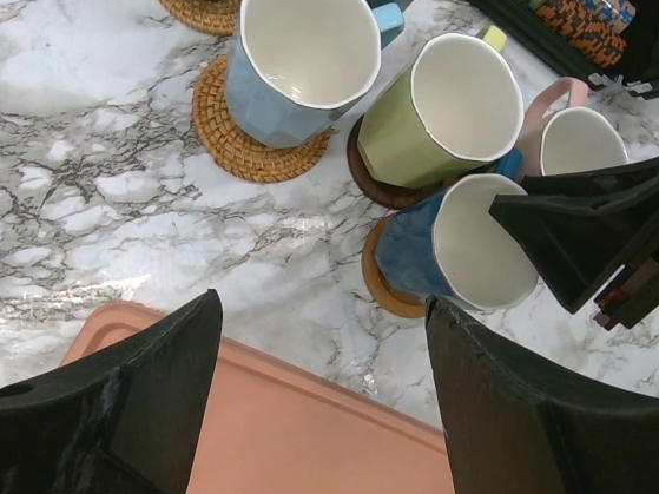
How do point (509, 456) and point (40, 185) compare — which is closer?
point (509, 456)

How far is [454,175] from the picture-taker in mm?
319

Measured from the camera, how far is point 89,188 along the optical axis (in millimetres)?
317

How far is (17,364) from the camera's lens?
0.962ft

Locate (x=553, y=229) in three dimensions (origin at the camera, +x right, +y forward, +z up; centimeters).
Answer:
(12.0, 24.3, 0.9)

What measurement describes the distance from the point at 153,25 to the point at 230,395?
0.274 m

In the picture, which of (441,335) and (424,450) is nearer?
(441,335)

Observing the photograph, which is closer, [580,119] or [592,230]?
[592,230]

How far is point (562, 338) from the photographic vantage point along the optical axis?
1.428ft

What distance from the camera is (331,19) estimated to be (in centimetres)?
27.2

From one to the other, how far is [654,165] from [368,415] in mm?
234

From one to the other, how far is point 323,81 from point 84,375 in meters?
0.235

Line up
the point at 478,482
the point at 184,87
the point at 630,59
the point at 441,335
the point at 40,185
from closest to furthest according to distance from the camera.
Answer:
the point at 478,482
the point at 441,335
the point at 40,185
the point at 184,87
the point at 630,59

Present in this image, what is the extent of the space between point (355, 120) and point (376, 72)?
0.125 m

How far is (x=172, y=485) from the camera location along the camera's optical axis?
0.360 feet

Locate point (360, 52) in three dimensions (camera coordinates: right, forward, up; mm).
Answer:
(18, 271, 114)

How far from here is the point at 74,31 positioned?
0.325m

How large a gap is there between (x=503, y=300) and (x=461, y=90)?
146 mm

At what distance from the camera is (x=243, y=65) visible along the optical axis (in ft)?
0.814

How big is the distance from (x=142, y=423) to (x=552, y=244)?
0.227m

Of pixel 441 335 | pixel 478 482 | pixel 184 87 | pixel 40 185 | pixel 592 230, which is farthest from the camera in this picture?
pixel 184 87

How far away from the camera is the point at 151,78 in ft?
1.108

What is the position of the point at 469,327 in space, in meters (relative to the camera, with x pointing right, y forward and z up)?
(0.034, 0.112, -0.020)
